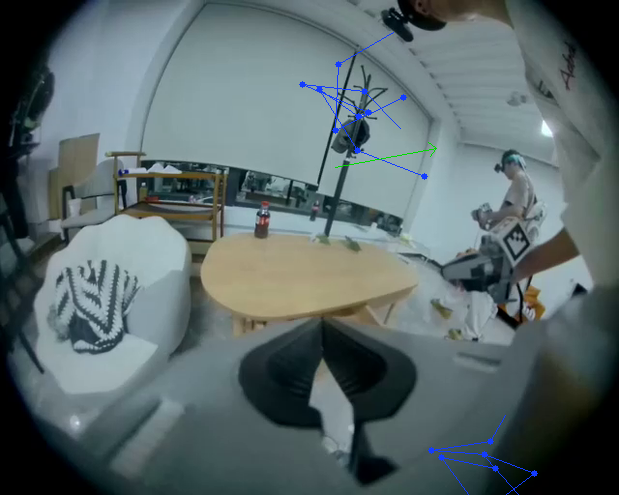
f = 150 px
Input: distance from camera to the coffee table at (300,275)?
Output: ~0.5 metres
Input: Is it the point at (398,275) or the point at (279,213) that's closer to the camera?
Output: the point at (398,275)
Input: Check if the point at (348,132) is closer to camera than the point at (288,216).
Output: yes
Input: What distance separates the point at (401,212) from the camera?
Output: ~2.2 metres
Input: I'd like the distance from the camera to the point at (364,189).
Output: ~1.7 metres
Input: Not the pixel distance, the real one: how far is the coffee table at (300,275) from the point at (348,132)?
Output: ~1.1 metres
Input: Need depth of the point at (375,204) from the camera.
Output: ~1.9 metres
